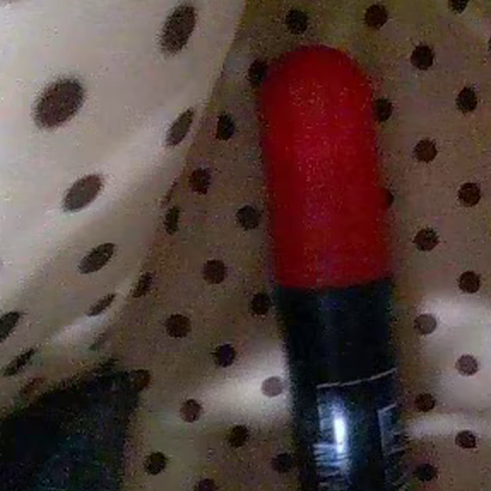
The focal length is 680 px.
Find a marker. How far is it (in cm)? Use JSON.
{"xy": [329, 243], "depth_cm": 9.8}
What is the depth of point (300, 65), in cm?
9.3
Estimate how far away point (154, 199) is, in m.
0.086
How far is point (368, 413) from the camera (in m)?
0.103
